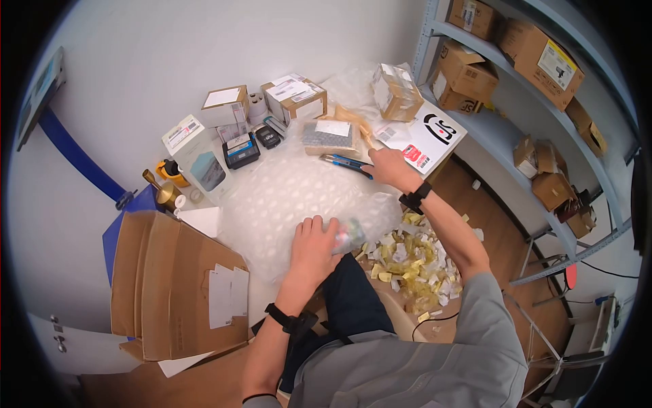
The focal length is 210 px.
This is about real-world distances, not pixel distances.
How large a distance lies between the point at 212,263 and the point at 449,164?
167.7 centimetres

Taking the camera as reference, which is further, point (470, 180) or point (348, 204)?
point (470, 180)

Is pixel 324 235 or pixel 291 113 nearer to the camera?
pixel 324 235

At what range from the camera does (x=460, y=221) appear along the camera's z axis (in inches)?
13.90

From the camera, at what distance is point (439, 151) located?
1.999 feet

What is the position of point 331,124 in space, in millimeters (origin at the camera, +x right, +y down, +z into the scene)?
(10, -244, 622)

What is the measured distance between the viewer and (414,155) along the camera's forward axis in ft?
1.975

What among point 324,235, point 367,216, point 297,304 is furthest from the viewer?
point 367,216

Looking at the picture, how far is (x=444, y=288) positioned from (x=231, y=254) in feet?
3.907

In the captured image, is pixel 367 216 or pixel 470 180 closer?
pixel 367 216

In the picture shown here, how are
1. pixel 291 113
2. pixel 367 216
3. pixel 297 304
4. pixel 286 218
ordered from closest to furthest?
1. pixel 297 304
2. pixel 367 216
3. pixel 286 218
4. pixel 291 113

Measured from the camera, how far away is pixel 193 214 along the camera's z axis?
0.426 m

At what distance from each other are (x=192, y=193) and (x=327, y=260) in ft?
1.526

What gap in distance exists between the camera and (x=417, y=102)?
56.2 cm

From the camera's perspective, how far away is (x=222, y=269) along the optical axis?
0.335 metres

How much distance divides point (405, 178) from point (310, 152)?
29.4 cm

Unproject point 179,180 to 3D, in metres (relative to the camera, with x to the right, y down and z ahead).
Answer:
(-0.456, -0.070, 0.521)

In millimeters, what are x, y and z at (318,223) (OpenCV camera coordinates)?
(-21, 42, 424)

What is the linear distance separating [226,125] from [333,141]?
339mm

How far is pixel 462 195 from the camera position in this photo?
4.443 feet

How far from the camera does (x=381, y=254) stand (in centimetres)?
115.9

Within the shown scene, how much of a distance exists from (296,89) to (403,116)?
1.224 ft

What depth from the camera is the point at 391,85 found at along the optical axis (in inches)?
21.48
